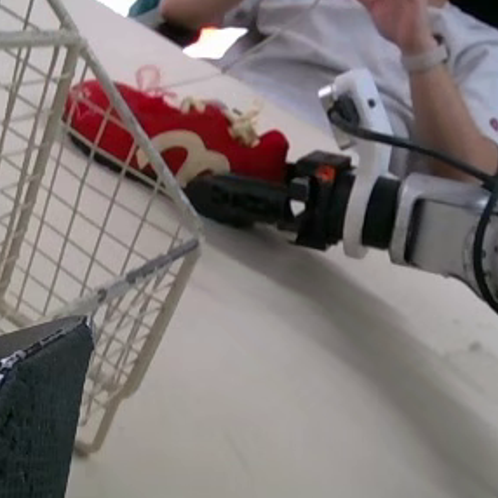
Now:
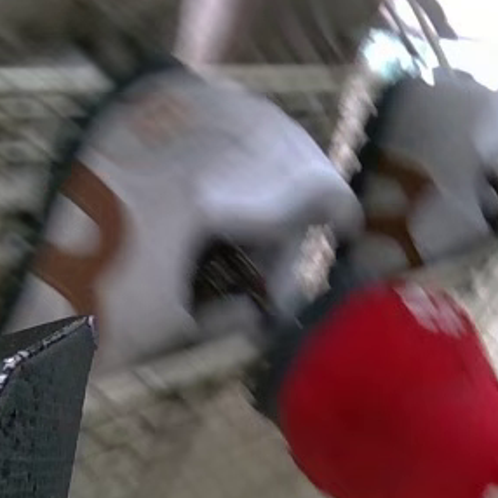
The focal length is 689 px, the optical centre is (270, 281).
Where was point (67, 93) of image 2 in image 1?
out of view
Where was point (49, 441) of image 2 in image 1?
on the gripper
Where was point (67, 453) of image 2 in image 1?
on the gripper
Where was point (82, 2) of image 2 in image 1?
out of view
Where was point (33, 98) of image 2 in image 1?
out of view
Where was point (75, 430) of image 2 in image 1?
on the gripper
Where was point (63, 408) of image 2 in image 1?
on the gripper
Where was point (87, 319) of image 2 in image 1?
on the gripper
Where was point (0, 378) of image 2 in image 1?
on the gripper
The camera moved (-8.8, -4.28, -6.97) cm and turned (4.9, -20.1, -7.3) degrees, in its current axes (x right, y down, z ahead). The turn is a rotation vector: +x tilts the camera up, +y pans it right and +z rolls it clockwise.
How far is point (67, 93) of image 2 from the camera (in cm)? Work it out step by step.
In image 1: out of view, so can't triangulate
Estimated depth ≈ 18.1 cm
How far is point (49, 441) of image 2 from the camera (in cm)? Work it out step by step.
In image 1: it moves with the camera, so can't triangulate
Estimated depth ≈ 8.1 cm
